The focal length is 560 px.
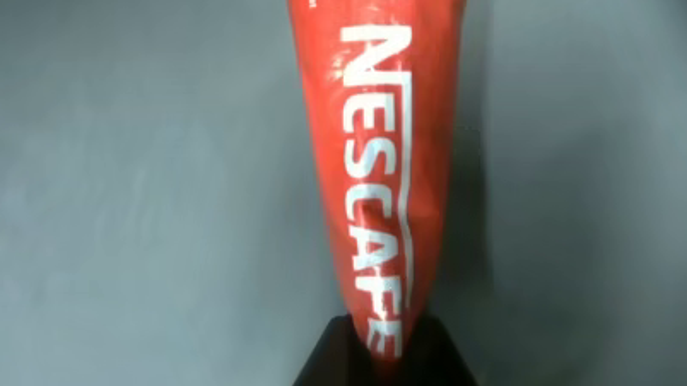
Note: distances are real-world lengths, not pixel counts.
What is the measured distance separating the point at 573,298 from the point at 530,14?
6.5cm

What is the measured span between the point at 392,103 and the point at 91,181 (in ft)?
0.26

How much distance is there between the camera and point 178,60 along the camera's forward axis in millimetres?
120

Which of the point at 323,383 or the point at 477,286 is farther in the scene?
the point at 477,286

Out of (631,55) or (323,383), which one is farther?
(631,55)

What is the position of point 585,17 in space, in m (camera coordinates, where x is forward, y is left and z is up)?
(0.114, -0.052, 0.038)

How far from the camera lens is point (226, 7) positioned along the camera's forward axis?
0.12 meters

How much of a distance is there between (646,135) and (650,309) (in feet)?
0.13

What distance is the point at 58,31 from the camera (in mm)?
122

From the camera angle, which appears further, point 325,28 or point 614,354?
point 614,354

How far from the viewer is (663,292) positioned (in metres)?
0.12

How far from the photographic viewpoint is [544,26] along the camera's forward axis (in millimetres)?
115

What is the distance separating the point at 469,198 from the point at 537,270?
0.076 ft

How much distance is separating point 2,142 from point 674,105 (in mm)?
148

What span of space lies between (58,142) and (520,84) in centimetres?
10.2

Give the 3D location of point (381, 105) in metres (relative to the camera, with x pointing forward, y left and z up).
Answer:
(0.078, -0.006, 0.012)

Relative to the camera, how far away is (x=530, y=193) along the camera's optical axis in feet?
0.40

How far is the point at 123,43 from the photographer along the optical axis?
0.12m

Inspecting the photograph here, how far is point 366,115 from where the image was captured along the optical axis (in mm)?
78

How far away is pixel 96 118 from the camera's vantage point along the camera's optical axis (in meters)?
0.12

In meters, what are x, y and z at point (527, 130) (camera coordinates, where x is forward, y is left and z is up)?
(0.120, -0.041, 0.014)
